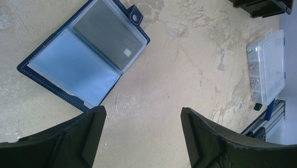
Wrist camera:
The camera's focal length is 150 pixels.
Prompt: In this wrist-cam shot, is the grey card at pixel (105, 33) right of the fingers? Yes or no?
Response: No.

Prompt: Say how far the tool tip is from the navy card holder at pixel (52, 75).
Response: 11.9 cm.

